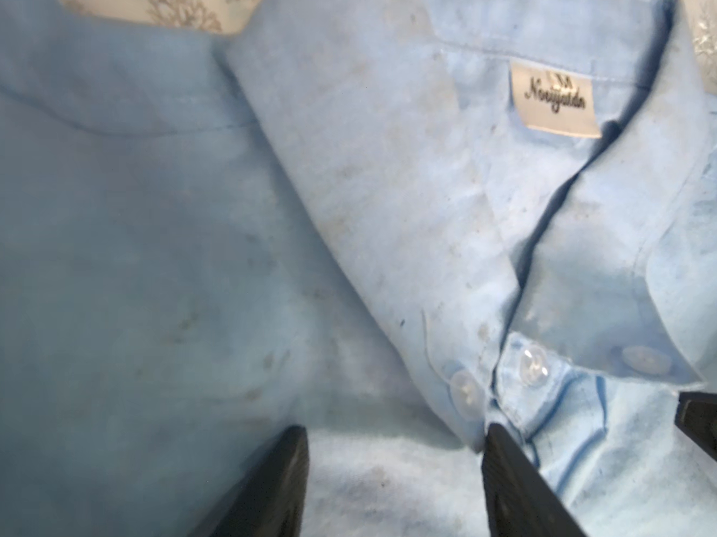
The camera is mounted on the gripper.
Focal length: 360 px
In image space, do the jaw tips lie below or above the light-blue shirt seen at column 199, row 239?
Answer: below
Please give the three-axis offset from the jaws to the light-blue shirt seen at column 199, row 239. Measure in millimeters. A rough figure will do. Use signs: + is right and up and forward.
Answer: -46, +48, +15
